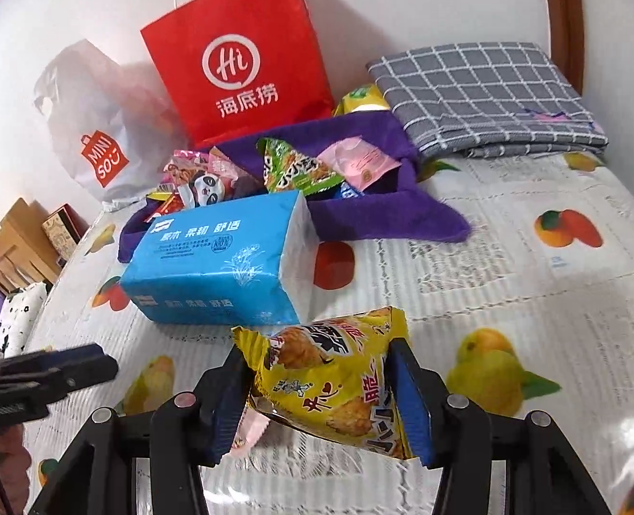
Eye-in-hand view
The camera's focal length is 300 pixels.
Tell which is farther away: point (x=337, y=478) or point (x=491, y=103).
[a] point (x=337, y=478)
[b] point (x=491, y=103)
b

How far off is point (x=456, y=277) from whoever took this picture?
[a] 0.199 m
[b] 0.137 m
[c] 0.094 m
a

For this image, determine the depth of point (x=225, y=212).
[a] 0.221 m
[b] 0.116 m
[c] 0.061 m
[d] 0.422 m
a

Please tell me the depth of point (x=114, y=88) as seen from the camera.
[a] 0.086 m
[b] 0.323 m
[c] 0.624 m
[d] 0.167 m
b

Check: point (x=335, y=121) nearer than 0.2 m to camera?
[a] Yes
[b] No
b

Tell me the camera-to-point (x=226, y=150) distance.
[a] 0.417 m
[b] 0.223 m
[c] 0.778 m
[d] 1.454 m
a

